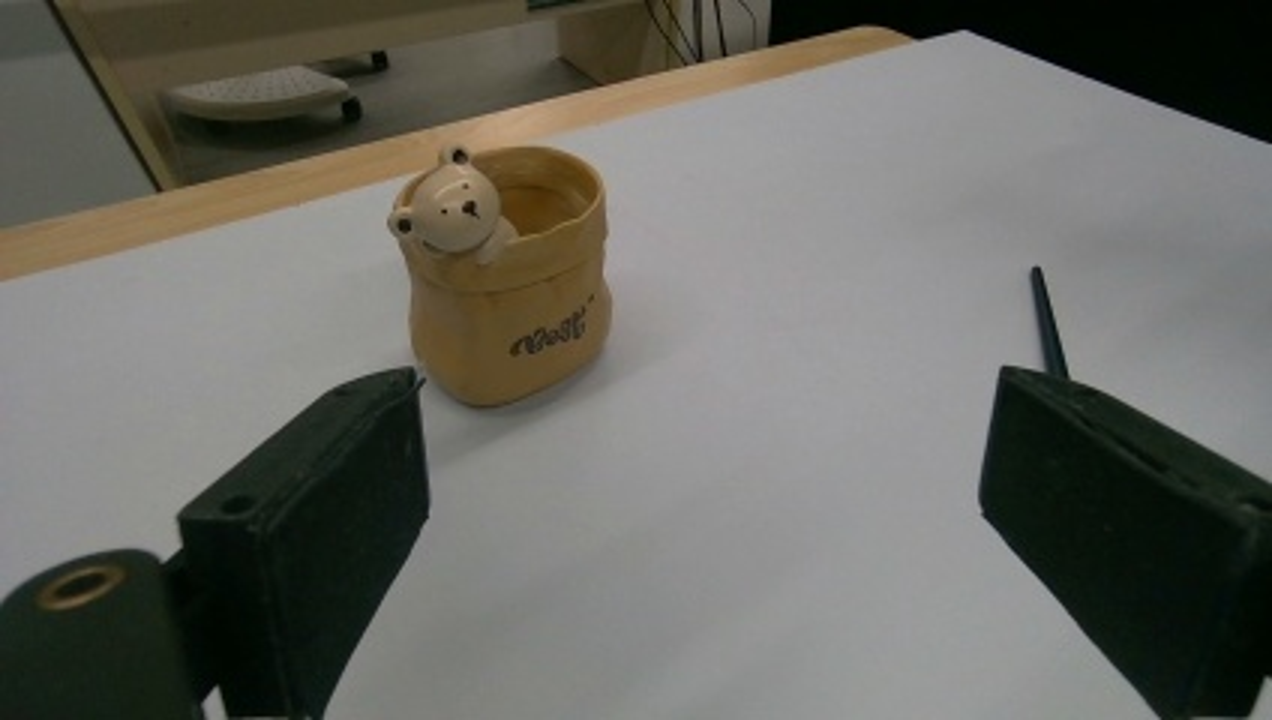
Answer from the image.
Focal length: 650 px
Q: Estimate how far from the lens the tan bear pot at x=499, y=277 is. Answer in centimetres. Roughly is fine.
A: ~22 centimetres
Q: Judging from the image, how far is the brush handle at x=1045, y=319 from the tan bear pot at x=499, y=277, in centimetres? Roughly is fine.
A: ~26 centimetres
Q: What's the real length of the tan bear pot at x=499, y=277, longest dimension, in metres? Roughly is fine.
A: ~0.10 metres
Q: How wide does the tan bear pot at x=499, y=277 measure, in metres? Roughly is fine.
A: ~0.07 metres
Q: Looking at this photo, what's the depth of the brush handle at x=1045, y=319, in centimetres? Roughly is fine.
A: ~31 centimetres
